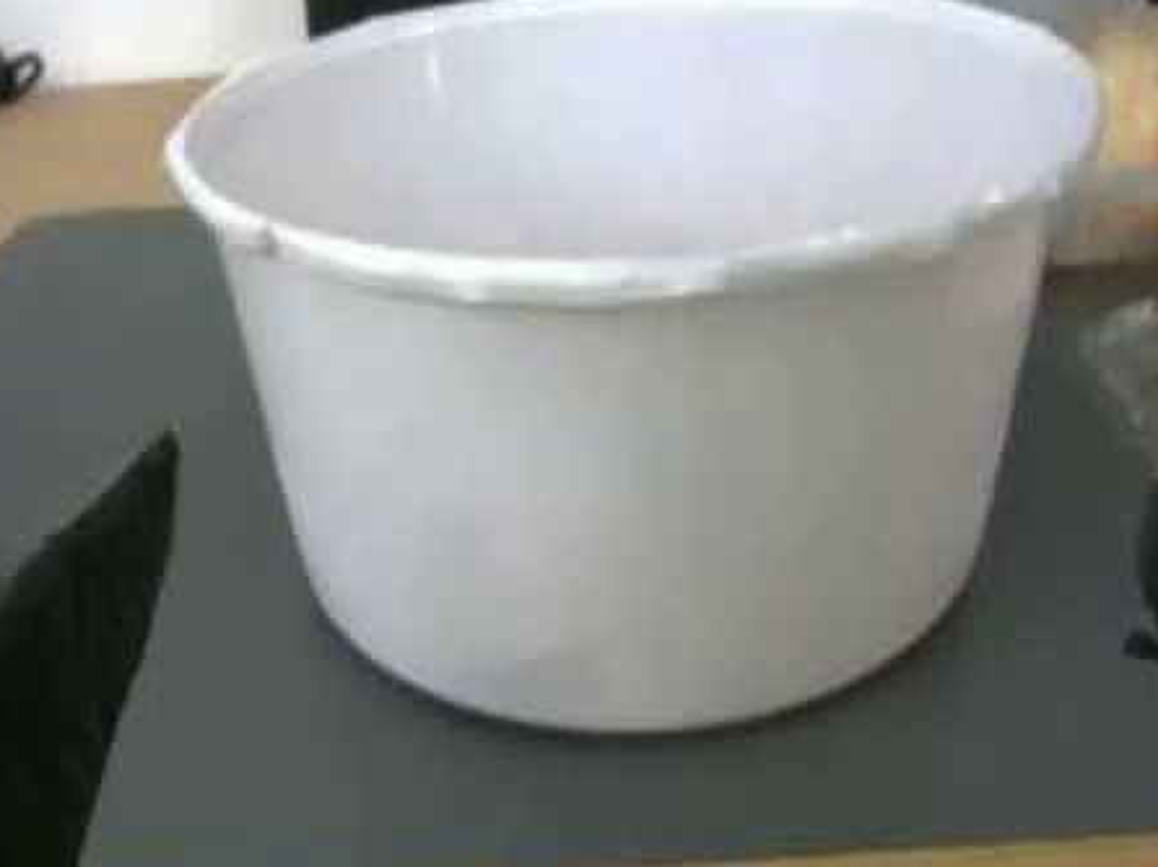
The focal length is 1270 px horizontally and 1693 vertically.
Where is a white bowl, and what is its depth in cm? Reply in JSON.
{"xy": [632, 289], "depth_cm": 23.1}
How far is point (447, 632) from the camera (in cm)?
28.4
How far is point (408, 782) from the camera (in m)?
0.285
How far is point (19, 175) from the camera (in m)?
0.694
